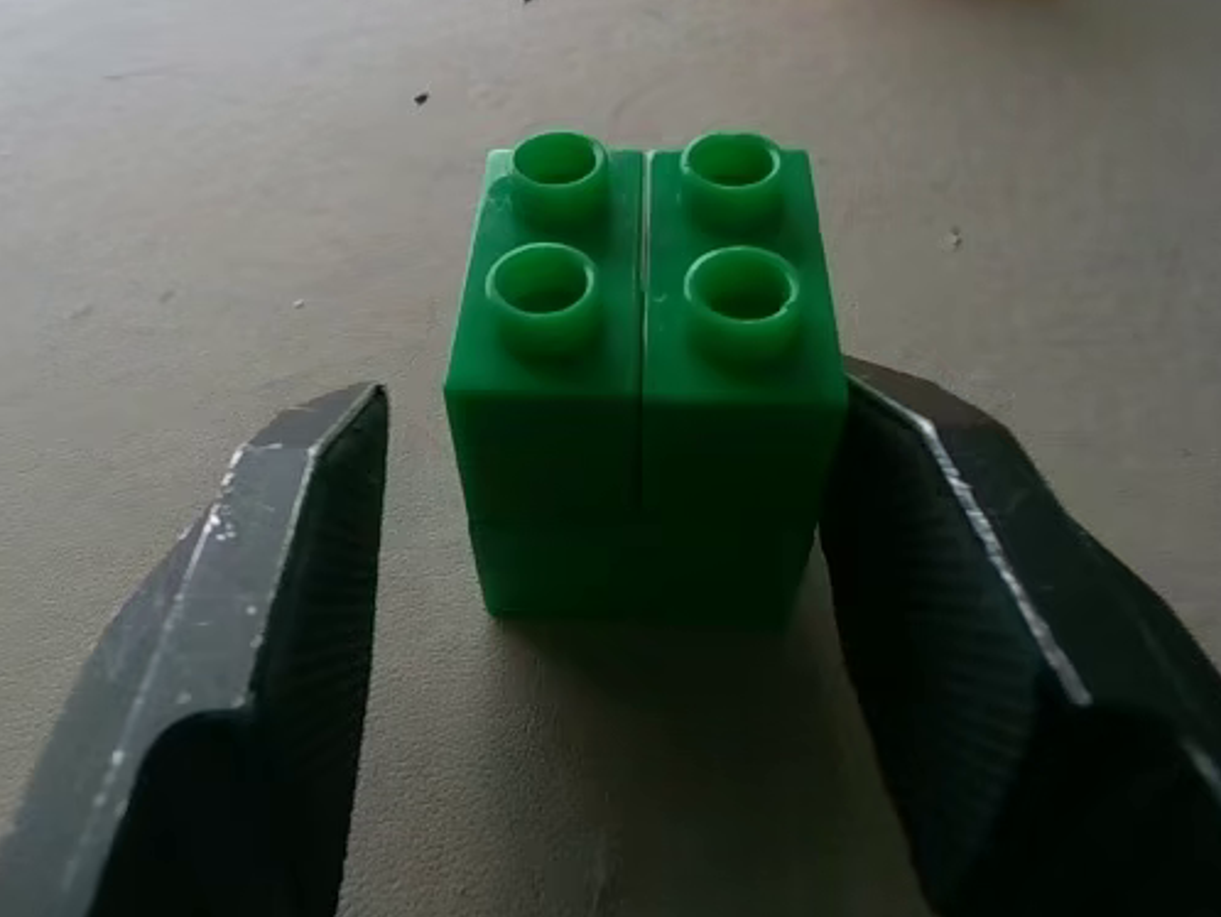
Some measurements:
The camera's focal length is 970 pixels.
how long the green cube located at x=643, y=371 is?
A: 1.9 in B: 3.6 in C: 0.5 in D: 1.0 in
A
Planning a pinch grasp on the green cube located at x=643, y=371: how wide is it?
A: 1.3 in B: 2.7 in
A
